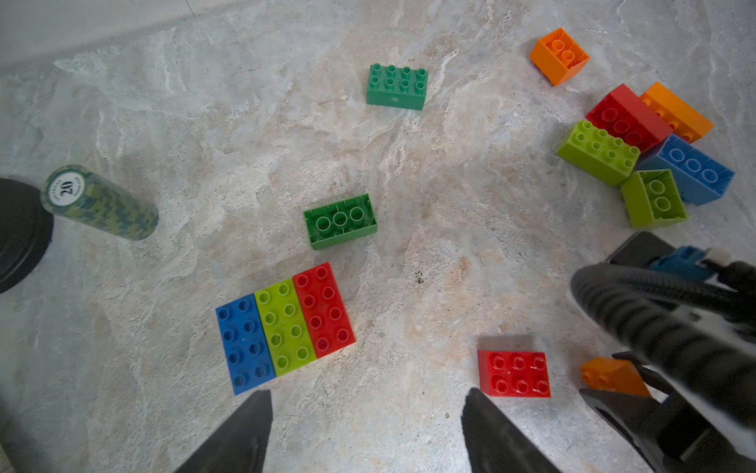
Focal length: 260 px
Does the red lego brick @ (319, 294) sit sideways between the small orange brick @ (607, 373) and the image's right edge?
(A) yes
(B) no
B
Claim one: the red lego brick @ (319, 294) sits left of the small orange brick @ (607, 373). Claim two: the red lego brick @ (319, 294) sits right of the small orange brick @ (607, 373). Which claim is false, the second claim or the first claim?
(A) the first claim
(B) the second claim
B
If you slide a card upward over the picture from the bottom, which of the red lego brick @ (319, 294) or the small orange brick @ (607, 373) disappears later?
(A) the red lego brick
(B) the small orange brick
A
